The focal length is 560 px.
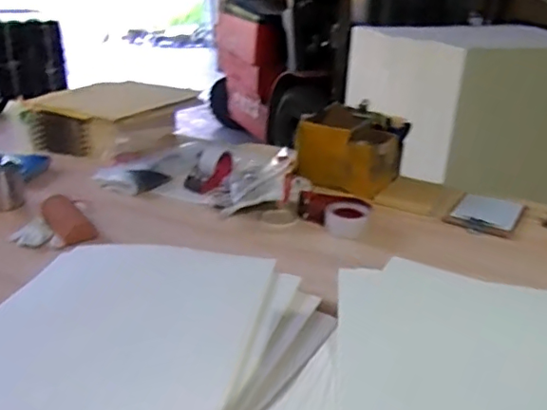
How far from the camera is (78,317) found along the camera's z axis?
769 millimetres

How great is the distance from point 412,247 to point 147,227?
0.534m

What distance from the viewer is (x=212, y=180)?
134.3 centimetres

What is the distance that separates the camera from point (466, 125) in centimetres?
203.8

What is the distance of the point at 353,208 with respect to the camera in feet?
3.852

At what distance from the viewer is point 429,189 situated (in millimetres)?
1401

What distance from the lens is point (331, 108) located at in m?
1.463

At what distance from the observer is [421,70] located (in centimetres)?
223.2

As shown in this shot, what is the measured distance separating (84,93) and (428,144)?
1.289 m

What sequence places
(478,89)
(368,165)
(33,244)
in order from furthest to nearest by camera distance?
1. (478,89)
2. (368,165)
3. (33,244)

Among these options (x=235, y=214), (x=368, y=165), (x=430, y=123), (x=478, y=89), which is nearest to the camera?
(x=235, y=214)

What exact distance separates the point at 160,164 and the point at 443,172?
1.223m

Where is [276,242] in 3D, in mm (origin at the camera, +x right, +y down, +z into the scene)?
(7, 75, 1126)

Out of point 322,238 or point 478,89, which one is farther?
point 478,89

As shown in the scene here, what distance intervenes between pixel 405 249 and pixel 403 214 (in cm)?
10.3

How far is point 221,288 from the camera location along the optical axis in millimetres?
875

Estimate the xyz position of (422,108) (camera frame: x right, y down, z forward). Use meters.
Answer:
(0.594, -0.386, 2.246)

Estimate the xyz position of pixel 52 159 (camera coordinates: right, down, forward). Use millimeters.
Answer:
(-579, -118, 1472)

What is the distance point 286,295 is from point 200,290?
0.437 feet

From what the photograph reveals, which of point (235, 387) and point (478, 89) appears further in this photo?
point (478, 89)

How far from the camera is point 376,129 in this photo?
4.464 feet

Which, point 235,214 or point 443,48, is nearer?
point 235,214

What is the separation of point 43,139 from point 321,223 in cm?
83.2
